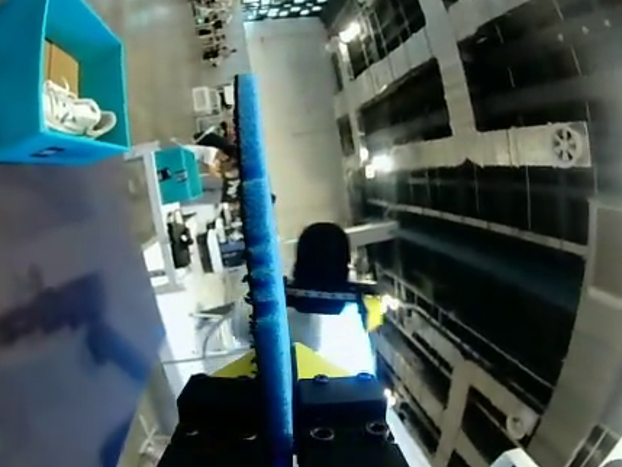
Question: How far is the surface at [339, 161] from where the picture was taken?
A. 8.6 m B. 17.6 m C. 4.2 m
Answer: A

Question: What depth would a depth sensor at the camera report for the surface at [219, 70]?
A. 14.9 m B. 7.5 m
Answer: B

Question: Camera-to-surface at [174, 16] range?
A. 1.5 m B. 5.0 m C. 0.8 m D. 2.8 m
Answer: B

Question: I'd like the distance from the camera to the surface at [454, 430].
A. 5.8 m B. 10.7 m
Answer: A

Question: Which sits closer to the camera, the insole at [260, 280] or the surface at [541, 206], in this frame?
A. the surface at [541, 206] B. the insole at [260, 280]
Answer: B

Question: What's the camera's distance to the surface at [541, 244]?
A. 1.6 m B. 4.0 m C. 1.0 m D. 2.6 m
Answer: B

